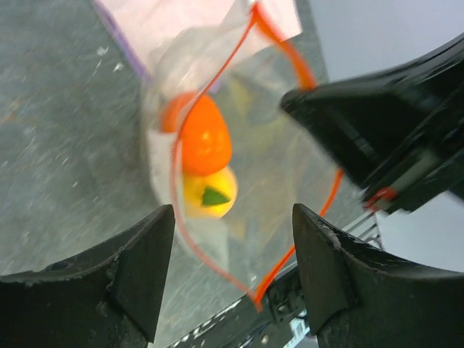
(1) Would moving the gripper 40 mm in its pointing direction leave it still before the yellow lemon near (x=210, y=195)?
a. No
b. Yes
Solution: b. Yes
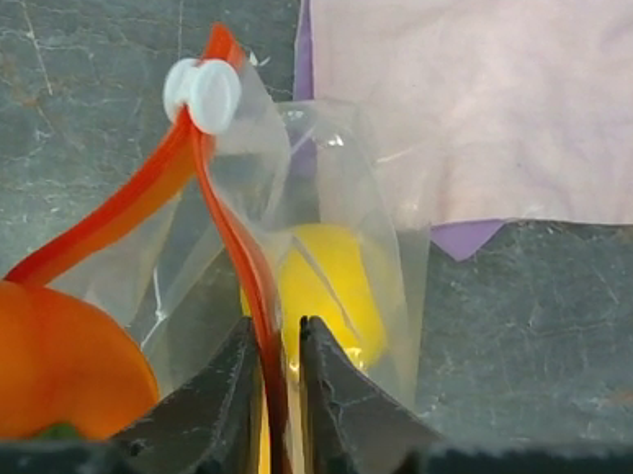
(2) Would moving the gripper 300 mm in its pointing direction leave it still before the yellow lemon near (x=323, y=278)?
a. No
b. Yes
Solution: a. No
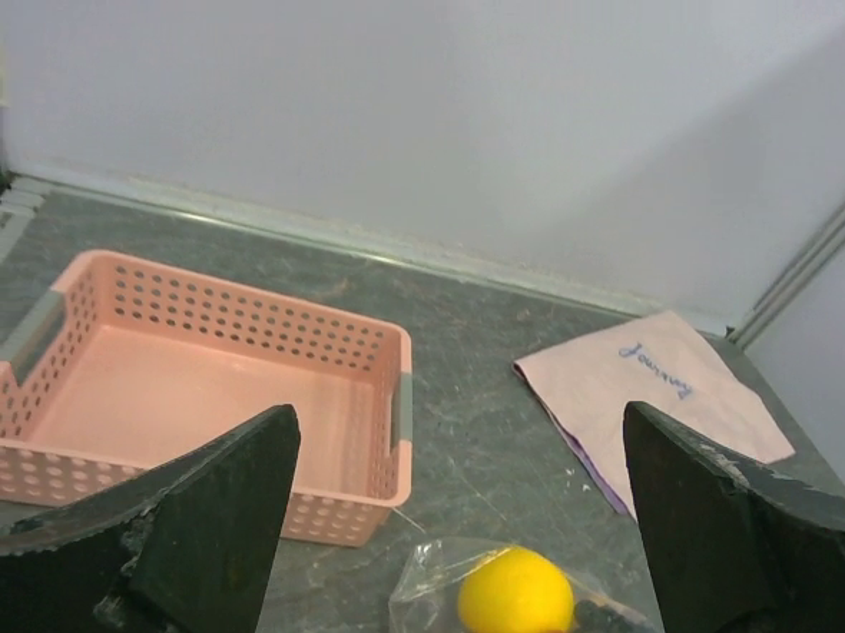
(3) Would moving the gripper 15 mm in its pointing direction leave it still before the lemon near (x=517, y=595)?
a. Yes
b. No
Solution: a. Yes
